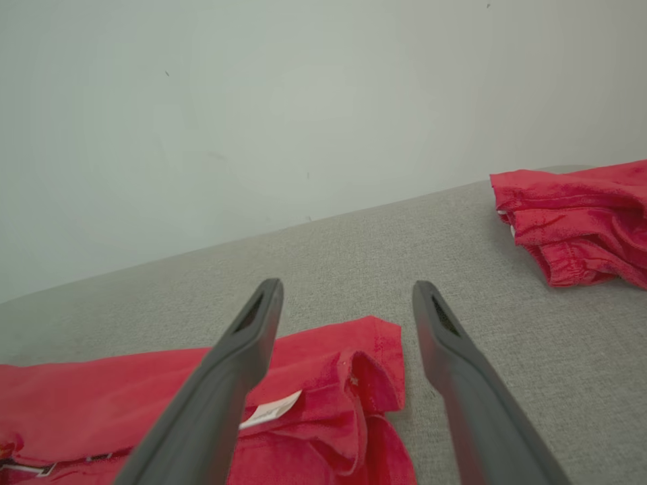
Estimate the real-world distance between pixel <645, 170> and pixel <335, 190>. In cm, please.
Around 50.9 cm.
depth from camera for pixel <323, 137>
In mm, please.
Around 648 mm.
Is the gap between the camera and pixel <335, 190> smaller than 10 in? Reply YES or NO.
NO.
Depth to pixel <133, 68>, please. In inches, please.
Around 25.0 in.
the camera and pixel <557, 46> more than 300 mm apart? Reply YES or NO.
YES.
